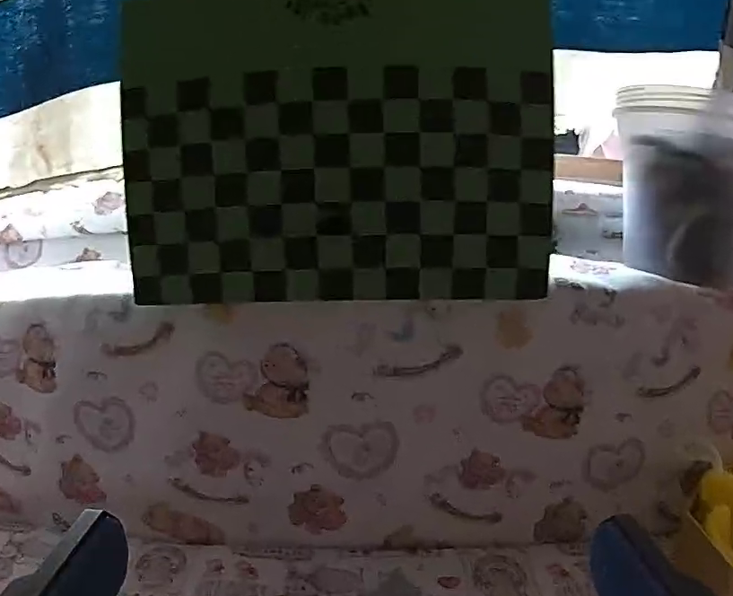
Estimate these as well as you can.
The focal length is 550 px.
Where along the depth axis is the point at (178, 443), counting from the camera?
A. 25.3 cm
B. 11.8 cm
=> A
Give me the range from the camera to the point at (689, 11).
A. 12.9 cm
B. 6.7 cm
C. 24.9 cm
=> C
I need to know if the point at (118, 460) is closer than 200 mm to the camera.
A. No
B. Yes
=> A
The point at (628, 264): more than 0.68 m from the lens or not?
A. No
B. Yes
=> A
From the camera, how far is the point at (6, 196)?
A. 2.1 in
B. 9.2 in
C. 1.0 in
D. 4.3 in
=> B
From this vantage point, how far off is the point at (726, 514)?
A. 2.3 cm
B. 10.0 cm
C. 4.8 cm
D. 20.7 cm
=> D
